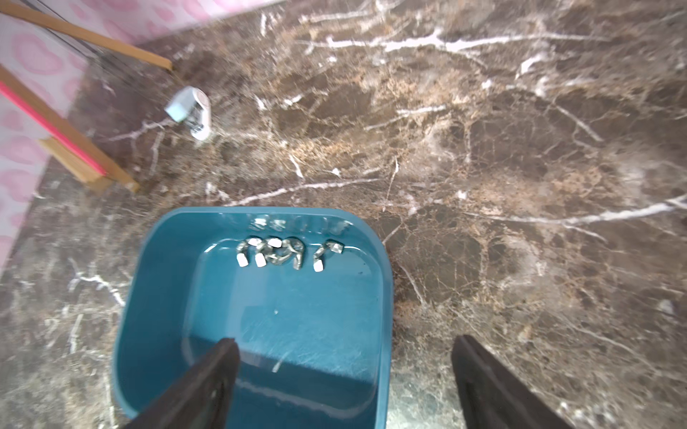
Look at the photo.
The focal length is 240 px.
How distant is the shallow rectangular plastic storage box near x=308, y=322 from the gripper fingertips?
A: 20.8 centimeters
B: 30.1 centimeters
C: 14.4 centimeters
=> C
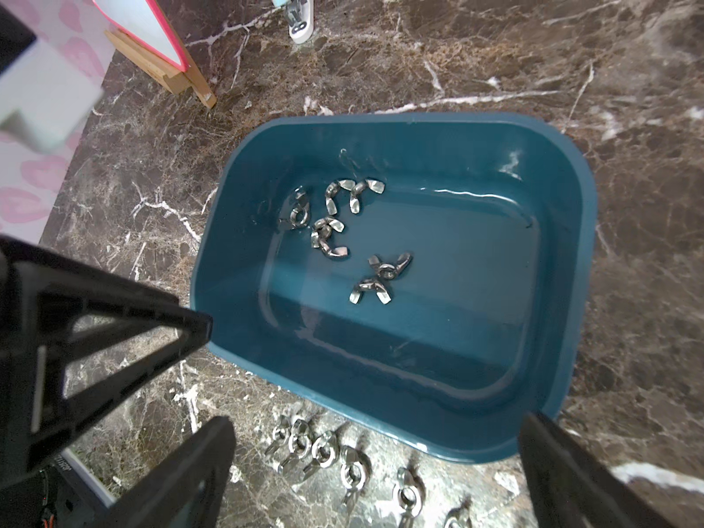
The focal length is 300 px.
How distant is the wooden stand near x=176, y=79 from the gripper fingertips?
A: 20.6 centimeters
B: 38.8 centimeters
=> B
